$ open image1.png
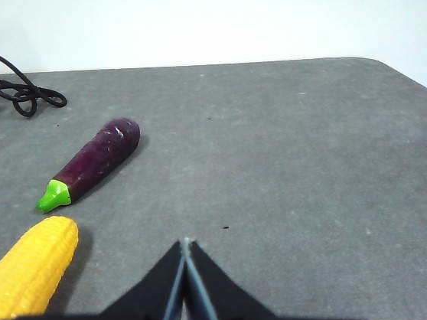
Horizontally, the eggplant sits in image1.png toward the left.
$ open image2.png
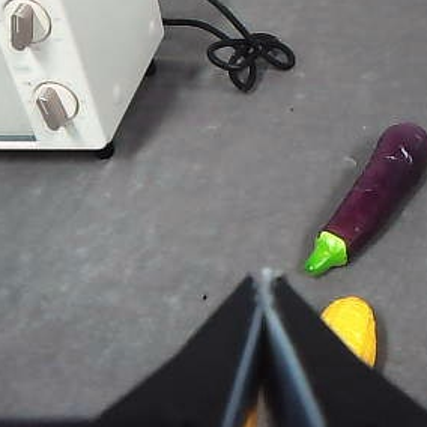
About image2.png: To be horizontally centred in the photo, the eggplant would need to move left.
